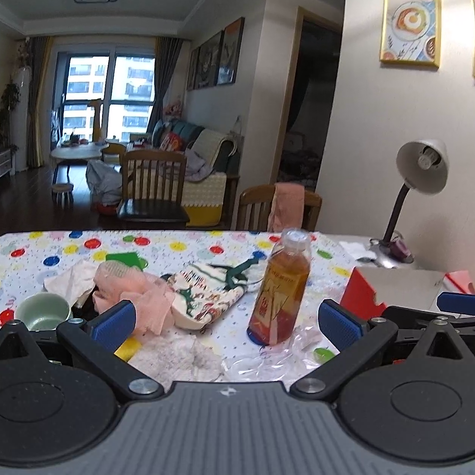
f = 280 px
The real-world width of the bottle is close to 63 mm.
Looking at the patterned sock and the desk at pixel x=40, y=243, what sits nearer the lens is the patterned sock.
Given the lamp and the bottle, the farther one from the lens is the lamp.
